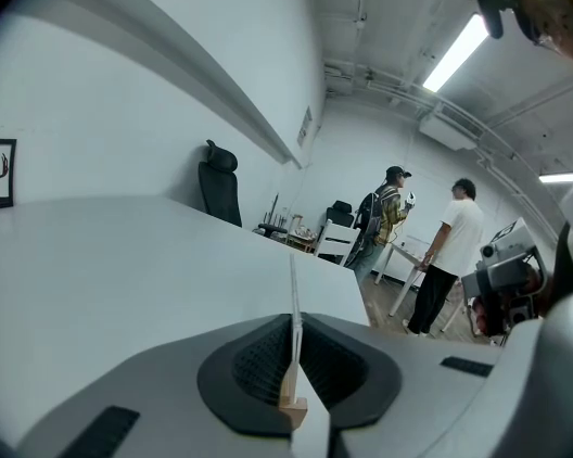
Find the depth of the black office chair at column 219, row 181. Report lengths in millimetres. Answer in JSON.
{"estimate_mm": 946}
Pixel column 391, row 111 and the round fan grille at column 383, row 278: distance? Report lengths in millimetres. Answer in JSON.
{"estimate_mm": null}
